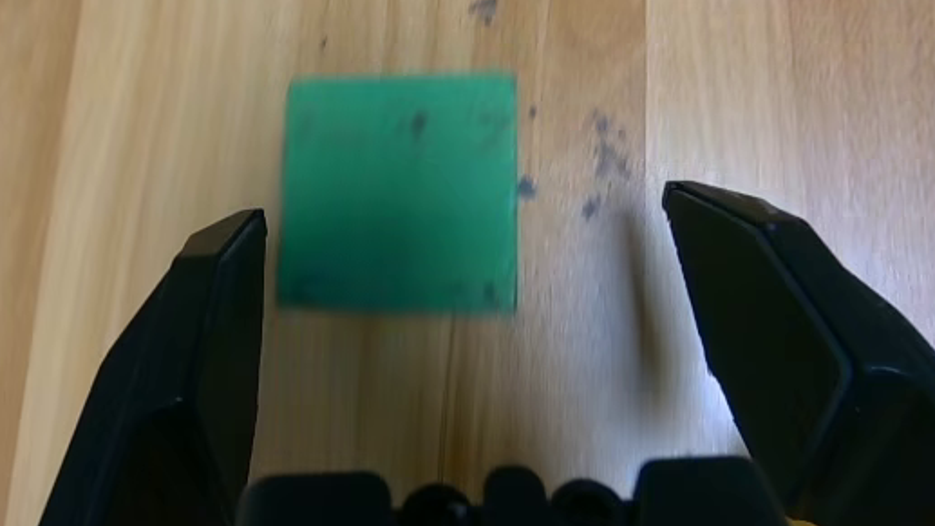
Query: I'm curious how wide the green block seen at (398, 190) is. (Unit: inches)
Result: I'd say 2.0 inches.
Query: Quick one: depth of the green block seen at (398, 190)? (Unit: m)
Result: It's 0.151 metres away.
